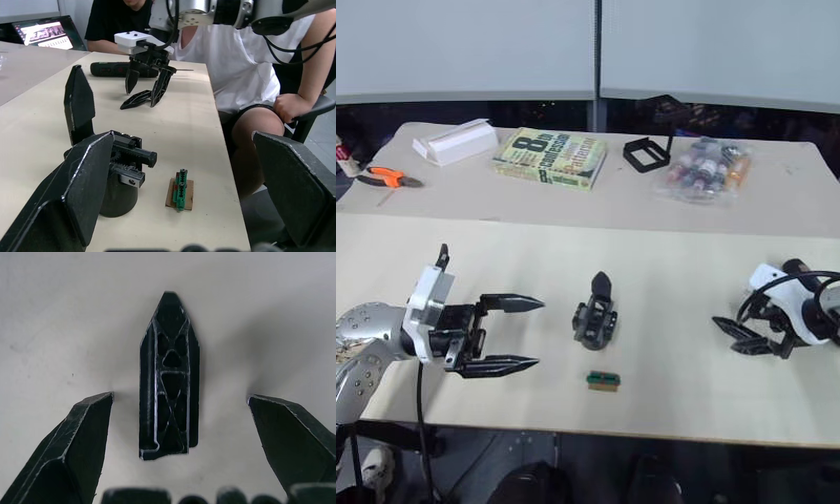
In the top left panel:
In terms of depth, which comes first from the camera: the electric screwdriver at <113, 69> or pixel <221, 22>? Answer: pixel <221, 22>
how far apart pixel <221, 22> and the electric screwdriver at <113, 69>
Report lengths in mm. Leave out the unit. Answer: 273
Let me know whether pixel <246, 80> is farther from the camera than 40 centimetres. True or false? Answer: true
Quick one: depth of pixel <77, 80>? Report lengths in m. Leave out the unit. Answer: 0.160
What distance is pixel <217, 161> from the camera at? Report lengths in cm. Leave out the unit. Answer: 28.4
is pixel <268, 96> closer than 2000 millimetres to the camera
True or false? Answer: true
